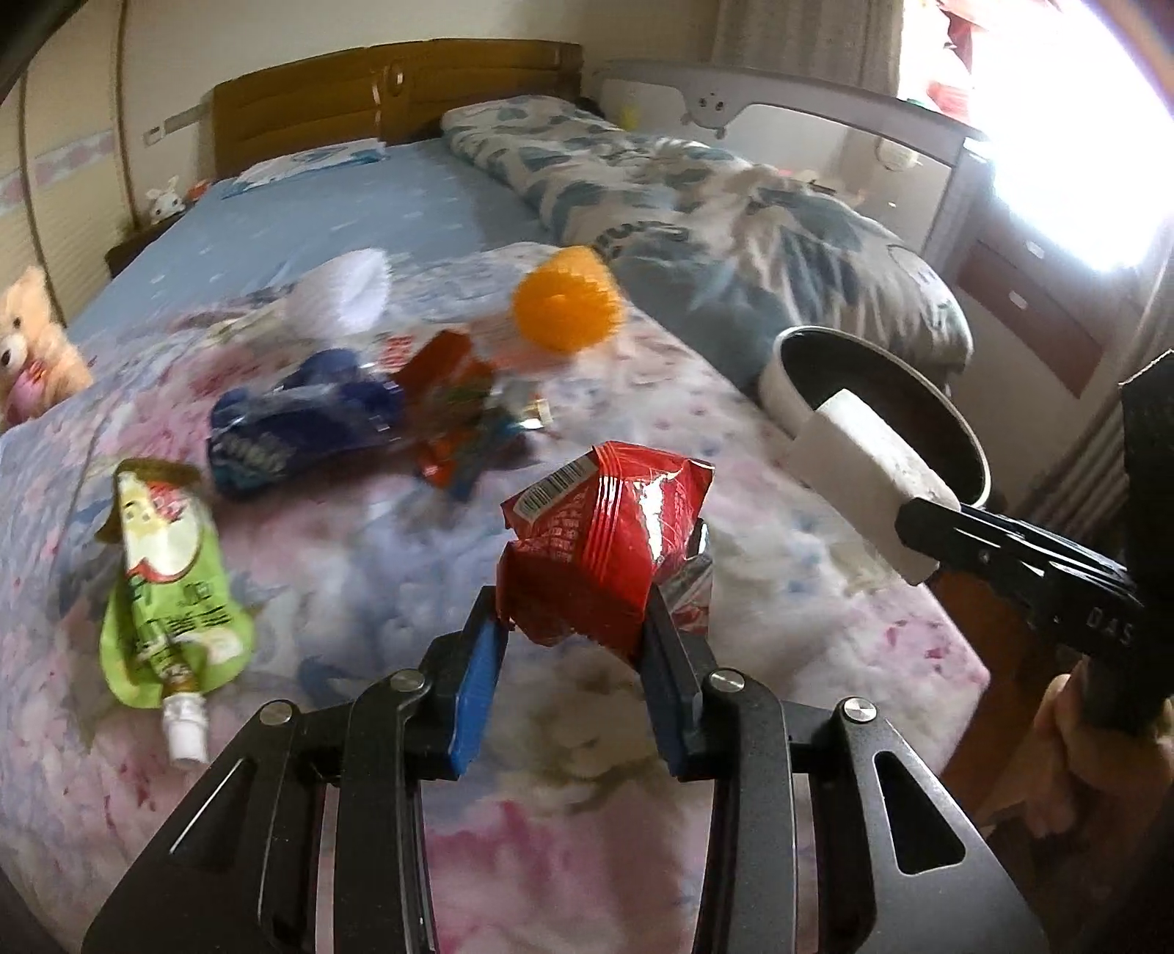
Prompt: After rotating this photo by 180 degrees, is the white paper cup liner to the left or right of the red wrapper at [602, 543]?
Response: Right

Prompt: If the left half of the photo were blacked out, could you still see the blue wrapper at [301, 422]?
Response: No

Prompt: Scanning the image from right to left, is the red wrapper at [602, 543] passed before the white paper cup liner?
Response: Yes

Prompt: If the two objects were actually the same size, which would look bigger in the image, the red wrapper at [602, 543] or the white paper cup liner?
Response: The red wrapper

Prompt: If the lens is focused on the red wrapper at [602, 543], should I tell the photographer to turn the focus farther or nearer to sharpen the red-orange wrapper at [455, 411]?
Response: Farther

